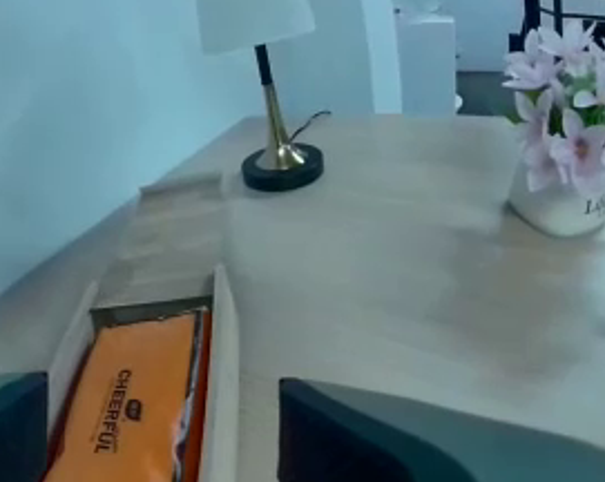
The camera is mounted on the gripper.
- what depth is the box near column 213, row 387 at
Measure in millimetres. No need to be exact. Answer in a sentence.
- The distance between the lens and the box near column 213, row 387 is 172 mm.
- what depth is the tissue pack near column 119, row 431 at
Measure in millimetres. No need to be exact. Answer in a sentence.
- The distance between the lens and the tissue pack near column 119, row 431 is 146 mm.
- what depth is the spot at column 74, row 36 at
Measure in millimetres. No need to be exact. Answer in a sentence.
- The distance between the lens and the spot at column 74, row 36 is 378 mm.
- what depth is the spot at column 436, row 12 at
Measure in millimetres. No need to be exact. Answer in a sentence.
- The distance between the lens and the spot at column 436, row 12 is 1418 mm.
